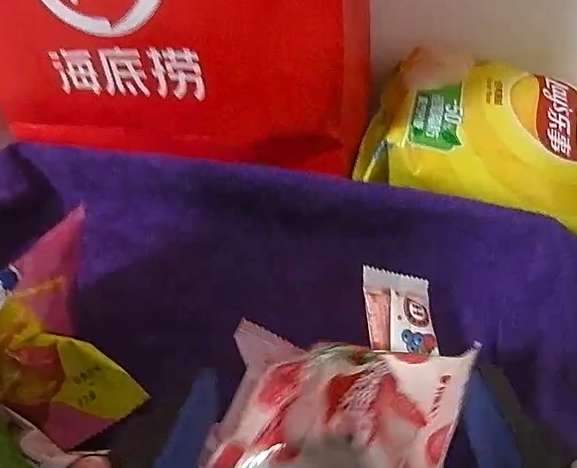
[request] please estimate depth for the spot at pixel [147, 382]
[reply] 214mm
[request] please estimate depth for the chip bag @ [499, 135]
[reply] 236mm
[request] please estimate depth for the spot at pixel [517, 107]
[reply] 243mm
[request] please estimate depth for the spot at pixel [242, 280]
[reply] 242mm
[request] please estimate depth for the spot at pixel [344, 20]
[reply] 180mm
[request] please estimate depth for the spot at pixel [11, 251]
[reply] 266mm
